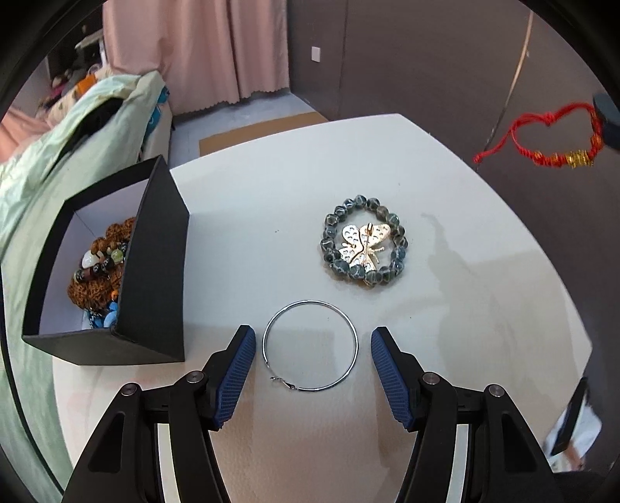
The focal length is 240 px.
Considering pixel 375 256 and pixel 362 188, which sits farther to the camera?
pixel 362 188

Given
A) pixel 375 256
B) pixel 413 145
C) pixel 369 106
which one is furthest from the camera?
pixel 369 106

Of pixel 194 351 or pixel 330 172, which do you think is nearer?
pixel 194 351

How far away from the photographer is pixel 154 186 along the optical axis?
109 mm

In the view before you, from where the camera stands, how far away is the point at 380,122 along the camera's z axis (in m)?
0.24

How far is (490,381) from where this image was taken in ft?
0.34

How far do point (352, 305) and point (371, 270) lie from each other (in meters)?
0.02

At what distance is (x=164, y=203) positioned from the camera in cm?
12.2

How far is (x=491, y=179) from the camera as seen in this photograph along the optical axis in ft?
1.47

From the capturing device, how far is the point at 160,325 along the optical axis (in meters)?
0.10

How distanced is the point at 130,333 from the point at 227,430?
0.07m

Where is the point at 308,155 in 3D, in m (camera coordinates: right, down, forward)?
(-0.004, -0.105, 0.203)

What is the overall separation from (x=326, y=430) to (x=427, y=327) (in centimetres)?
8.0

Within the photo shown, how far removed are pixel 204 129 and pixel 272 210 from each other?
1348mm

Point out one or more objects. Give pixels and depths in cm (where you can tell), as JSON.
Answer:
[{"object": "grey-green bead bracelet", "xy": [364, 242]}, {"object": "open black box", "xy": [155, 279], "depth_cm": 10.2}, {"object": "thin silver hoop earring", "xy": [310, 345]}, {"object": "red cord bracelet", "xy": [550, 143]}, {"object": "white table", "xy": [446, 310], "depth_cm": 12.9}]

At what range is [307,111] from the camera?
1.17m

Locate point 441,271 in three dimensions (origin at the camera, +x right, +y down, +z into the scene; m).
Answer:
(0.086, 0.002, 0.142)

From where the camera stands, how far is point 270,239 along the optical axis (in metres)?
0.16
